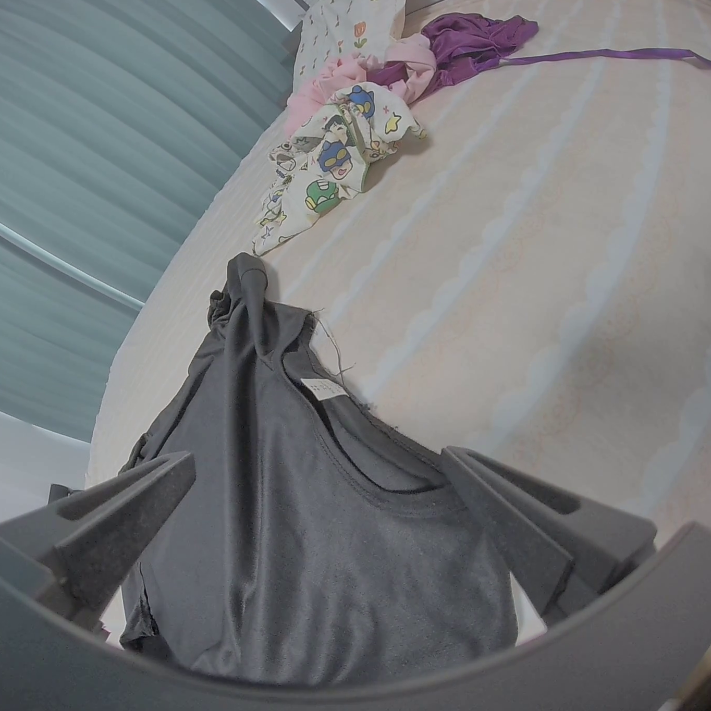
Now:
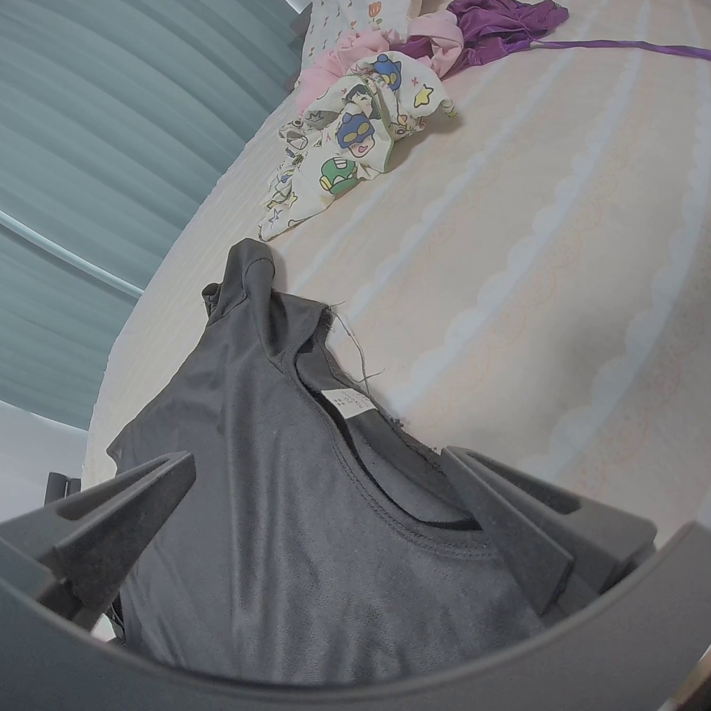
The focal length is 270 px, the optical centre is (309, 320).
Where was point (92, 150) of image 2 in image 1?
[92, 167]
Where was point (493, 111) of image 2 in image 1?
[458, 132]
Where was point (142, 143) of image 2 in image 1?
[140, 160]
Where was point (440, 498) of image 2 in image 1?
[402, 469]
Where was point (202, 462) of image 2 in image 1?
[201, 459]
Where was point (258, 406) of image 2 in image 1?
[252, 401]
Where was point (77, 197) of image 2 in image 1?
[78, 212]
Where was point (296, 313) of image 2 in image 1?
[285, 318]
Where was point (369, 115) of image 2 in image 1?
[345, 143]
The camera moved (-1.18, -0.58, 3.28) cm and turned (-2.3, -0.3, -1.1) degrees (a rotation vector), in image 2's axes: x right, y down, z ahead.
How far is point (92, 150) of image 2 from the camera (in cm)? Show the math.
In image 1: (92, 167)
Lens distortion: too large to triangulate
Depth: about 98.0 cm
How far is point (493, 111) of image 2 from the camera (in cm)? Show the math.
In image 1: (458, 132)
Lens distortion: too large to triangulate
Depth: about 18.0 cm
